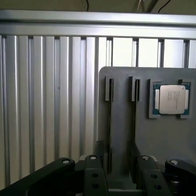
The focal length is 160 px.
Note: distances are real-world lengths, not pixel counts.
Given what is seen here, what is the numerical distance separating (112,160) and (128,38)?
190 mm

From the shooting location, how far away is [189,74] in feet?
0.785

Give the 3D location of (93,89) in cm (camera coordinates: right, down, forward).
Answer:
(-0.6, -1.3, 25.0)

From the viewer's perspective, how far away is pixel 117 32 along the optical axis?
0.245 metres

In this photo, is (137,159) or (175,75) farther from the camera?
(175,75)

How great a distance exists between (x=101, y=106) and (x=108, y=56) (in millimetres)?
78

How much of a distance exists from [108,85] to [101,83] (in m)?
0.027

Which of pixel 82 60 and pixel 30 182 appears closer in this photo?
pixel 30 182

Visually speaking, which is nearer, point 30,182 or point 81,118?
point 30,182

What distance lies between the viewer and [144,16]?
242 mm

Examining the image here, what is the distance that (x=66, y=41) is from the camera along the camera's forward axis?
0.247 metres

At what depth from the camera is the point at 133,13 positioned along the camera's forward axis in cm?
24.2

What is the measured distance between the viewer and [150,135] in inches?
9.63

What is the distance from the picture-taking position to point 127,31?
245 mm

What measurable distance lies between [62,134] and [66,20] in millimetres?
175

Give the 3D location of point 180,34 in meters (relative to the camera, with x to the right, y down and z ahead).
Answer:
(0.128, -0.099, 0.243)

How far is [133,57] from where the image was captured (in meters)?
0.248
